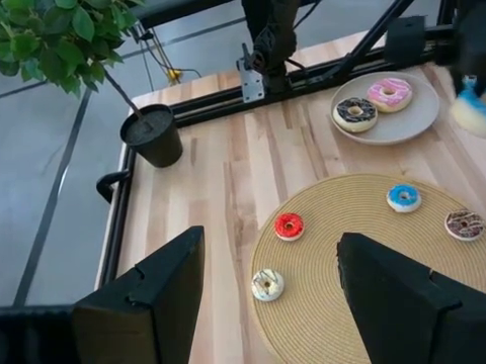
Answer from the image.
What's the grasp width for the chocolate donut at (355, 110)?
It's about 0.08 m across.
Tell me how far it is between the plate at (400, 125) and the pink iced donut at (391, 90).
roughly 0.08 m
Is the width of the pink iced donut at (391, 90) above 0.05 m?
Yes.
